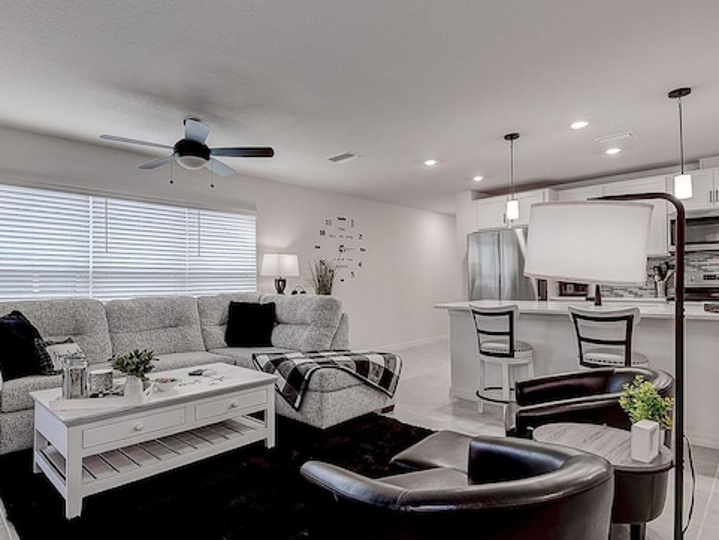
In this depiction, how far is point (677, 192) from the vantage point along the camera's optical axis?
356cm

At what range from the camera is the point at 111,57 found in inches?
98.4

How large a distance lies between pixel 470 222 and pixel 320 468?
5.76 metres

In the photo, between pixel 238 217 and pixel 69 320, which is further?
pixel 238 217

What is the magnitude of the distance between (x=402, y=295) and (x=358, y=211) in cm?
171

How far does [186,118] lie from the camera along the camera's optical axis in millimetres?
3442

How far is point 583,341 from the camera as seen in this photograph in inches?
131

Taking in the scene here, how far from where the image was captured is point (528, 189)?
6.57 meters

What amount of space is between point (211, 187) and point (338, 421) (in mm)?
3083

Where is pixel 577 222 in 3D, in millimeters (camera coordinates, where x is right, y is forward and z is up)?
(719, 1521, 158)

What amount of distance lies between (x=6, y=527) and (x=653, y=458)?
2792 millimetres

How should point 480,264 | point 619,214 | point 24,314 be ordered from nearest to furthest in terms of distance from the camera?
1. point 619,214
2. point 24,314
3. point 480,264

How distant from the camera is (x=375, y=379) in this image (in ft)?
11.9

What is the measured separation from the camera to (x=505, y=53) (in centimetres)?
262

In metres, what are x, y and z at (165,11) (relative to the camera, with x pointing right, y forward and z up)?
(-0.95, 2.10, 1.25)

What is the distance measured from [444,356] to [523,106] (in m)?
4.03

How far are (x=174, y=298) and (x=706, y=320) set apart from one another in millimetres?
4353

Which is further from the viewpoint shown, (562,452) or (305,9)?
(305,9)

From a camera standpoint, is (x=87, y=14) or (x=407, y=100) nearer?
(x=87, y=14)

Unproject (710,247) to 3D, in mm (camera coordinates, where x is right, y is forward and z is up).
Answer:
(3726, 4973, 235)

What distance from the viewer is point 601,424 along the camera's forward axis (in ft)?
6.94

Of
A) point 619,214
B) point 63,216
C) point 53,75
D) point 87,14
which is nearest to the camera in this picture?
point 619,214

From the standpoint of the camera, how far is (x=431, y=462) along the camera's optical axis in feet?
5.97
